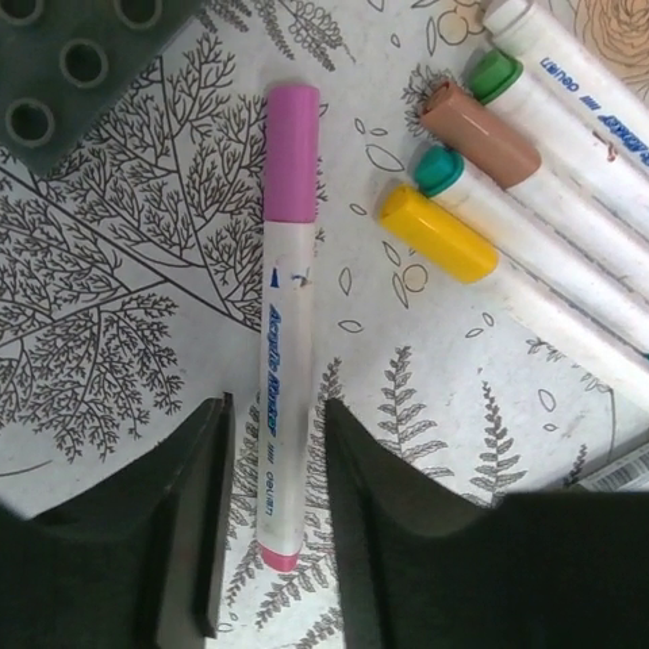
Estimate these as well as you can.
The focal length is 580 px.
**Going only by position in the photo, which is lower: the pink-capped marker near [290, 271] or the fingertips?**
The fingertips.

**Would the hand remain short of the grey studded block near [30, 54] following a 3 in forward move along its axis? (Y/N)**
N.

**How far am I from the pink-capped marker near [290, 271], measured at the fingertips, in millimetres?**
Approx. 35 mm.

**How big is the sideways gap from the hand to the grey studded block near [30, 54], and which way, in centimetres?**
Left: 4.8 cm.

